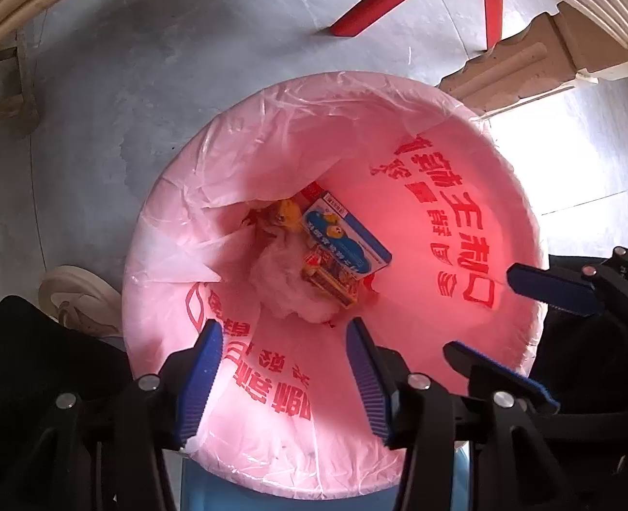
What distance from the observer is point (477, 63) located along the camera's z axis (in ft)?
0.844

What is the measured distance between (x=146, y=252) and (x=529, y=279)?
187 millimetres

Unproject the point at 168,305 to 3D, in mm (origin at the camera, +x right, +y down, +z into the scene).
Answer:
(-79, 28, 148)

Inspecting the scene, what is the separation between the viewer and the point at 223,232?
21.2 centimetres

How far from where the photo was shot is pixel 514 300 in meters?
0.180

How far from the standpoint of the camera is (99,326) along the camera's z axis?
0.271 meters

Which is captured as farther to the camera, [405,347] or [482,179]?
[405,347]

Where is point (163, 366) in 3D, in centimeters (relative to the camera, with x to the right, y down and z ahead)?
(-4.9, 3.7, 8.4)

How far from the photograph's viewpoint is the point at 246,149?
0.136 metres

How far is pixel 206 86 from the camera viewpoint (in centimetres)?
35.3

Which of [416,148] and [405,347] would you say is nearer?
[416,148]

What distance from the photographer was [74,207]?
1.114 ft

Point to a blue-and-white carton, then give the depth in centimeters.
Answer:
[346,236], 34.7 centimeters

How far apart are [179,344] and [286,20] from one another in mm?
465

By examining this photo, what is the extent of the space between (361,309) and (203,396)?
0.974ft

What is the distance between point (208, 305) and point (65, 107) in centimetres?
42.8

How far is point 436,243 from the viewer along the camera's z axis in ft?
0.834

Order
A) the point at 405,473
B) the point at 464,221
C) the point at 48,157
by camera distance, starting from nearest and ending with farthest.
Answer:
the point at 405,473 < the point at 464,221 < the point at 48,157
